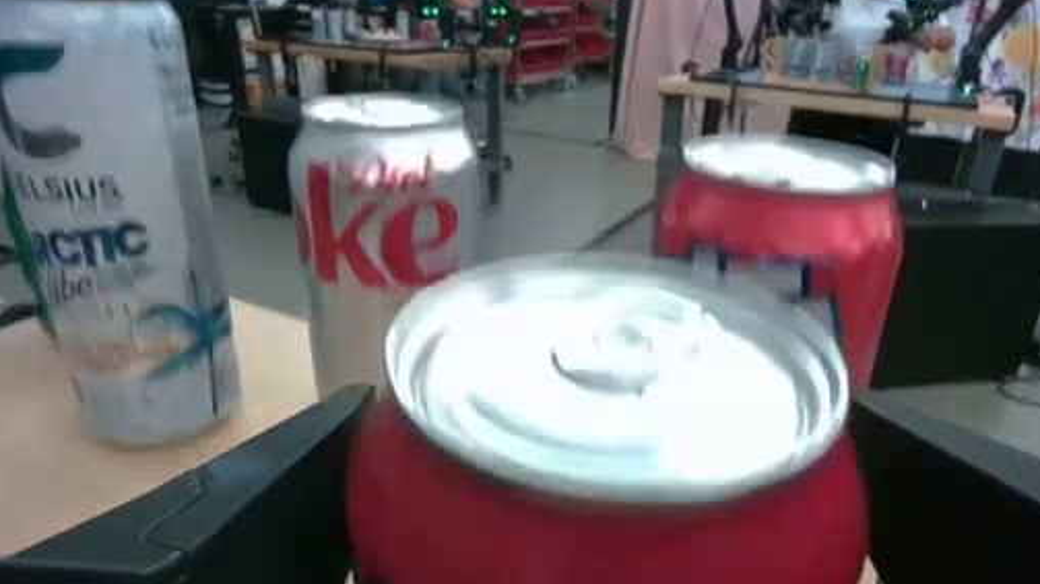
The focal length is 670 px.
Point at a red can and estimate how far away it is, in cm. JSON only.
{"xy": [781, 207], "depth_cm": 15.6}
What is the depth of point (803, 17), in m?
2.577
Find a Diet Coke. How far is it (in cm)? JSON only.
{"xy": [382, 155], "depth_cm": 20.7}
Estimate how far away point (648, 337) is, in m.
0.083
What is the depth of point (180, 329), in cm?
23.6
